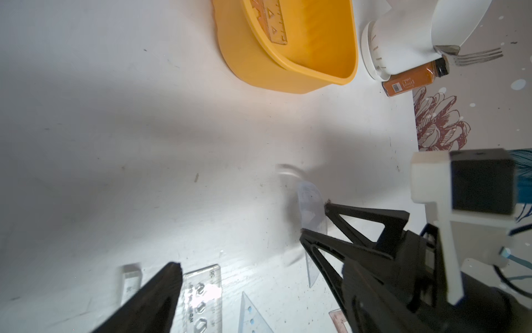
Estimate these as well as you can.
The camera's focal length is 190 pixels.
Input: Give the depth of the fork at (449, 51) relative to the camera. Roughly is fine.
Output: The fork at (449, 51) lies at roughly 11 inches from the camera.
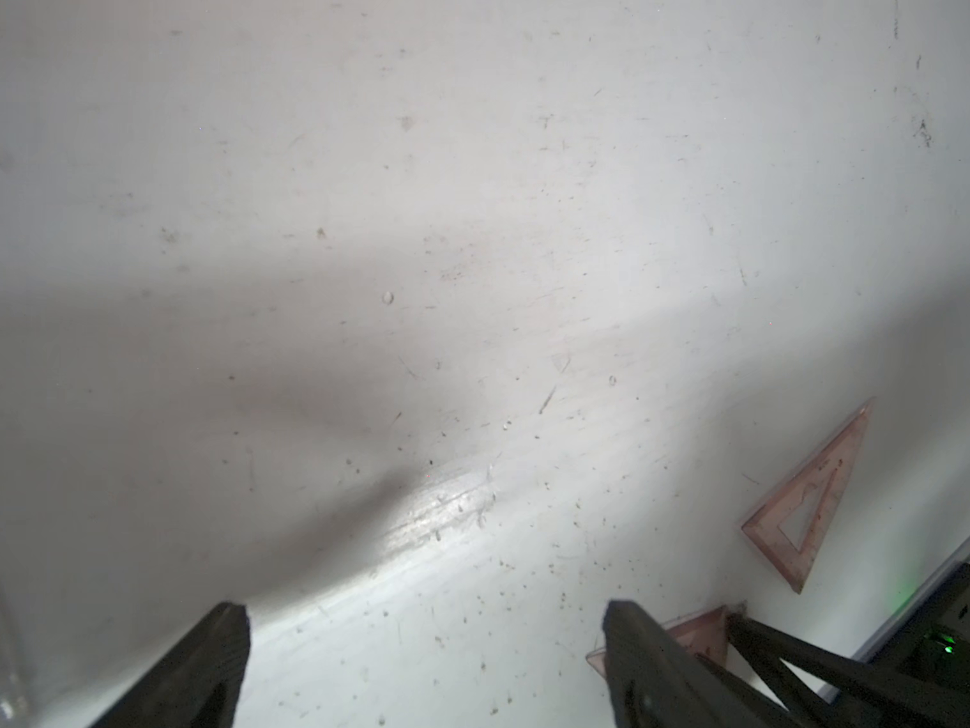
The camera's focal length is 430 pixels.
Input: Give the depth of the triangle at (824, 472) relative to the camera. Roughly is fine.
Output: The triangle at (824, 472) lies at roughly 9 inches from the camera.
